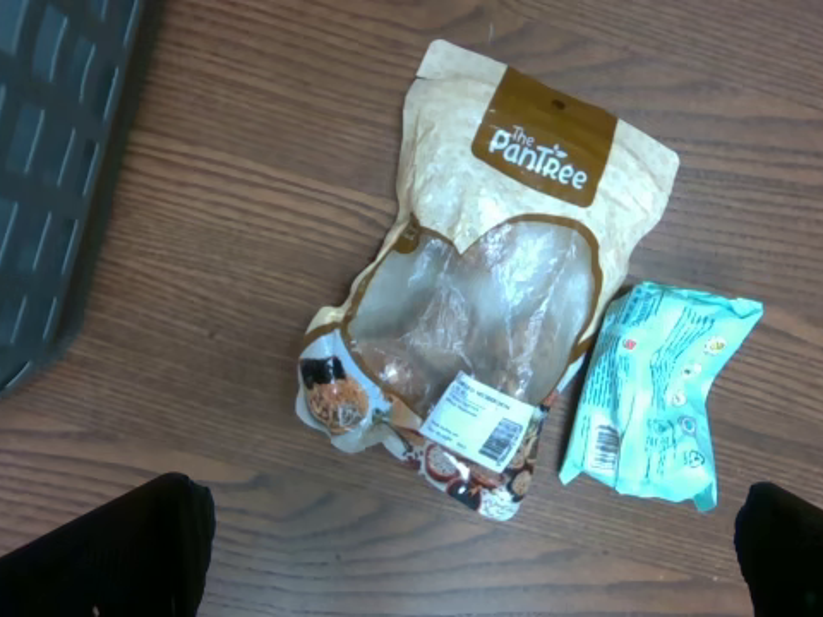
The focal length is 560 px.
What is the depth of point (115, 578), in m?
0.075
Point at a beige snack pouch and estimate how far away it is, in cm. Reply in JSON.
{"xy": [534, 182], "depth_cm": 28.4}
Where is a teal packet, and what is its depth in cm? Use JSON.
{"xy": [676, 331], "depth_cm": 28.5}
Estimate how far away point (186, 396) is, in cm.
29.8
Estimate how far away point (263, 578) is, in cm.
30.1
